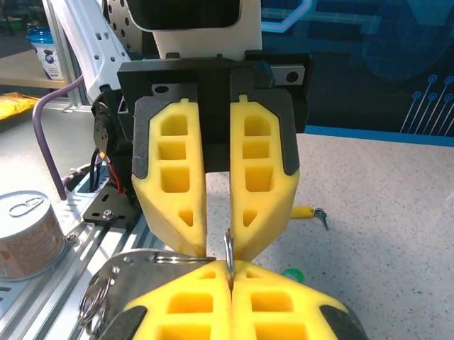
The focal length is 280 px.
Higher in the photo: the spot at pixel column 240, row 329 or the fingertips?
The fingertips are higher in the photo.
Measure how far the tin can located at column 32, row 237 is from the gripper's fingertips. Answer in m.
The fingertips are 0.266 metres from the tin can located at column 32, row 237.
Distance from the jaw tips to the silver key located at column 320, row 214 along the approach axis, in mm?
269 millimetres or so.
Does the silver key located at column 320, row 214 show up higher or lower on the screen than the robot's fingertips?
In the picture, the silver key located at column 320, row 214 appears higher than the robot's fingertips.
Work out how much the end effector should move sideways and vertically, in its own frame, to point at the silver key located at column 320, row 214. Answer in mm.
To center the silver key located at column 320, row 214 on the tool axis, the gripper moves 133 millimetres right and 162 millimetres down.
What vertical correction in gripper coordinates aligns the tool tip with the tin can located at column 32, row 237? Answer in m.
The up/down move of the end effector in its own frame that lines it up with the tin can located at column 32, row 237 is 0.106 metres down.
